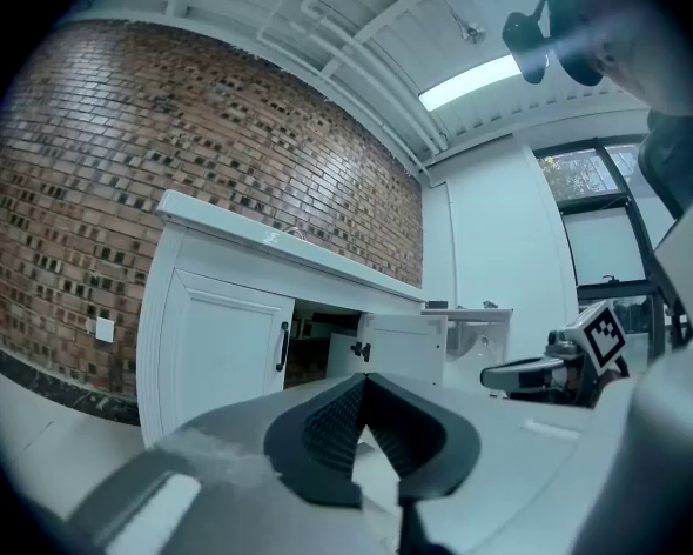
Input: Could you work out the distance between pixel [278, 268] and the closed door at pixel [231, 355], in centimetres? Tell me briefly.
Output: Around 23.5 centimeters, point to point.
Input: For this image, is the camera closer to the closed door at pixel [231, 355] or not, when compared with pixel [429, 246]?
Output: Yes.
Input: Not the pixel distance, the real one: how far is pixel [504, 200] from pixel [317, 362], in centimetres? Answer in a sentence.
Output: I'd say 201.0 centimeters.
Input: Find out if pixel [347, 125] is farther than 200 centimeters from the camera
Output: No.
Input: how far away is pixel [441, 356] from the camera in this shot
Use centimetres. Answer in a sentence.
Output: It's 37.8 centimeters away.
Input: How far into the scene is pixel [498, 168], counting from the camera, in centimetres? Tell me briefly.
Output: 126.7 centimeters.
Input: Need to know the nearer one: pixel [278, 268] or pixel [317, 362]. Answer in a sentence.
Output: It looks like pixel [278, 268] is nearer.
